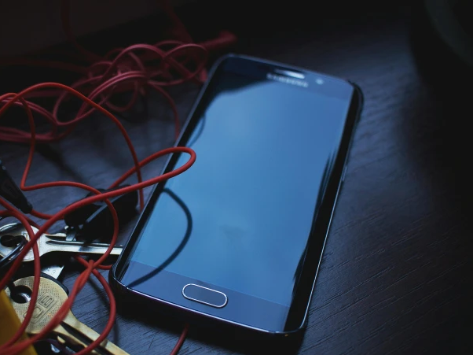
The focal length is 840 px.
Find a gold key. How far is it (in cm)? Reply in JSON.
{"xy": [72, 327], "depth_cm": 30.3}
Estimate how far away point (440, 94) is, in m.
0.380
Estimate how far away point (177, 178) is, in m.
0.342
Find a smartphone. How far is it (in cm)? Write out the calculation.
Position in the image: (247, 199)
Edges: (188, 315), (308, 72)
Size in the image = √((308 − 188)² + (315 − 72)²) = 271 px
Physical size ≈ 10.9 cm
Depth = focal length × physical size / size in the image = 840 × 10.9 / 271 = 33.8 cm
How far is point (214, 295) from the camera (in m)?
0.313
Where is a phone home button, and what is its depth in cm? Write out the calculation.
Position in the image: (204, 295)
Edges: (182, 289), (226, 301)
Size in the image = √((226 − 182)² + (301 − 289)²) = 46 px
Physical size ≈ 1.7 cm
Depth = focal length × physical size / size in the image = 840 × 1.7 / 46 = 31.0 cm
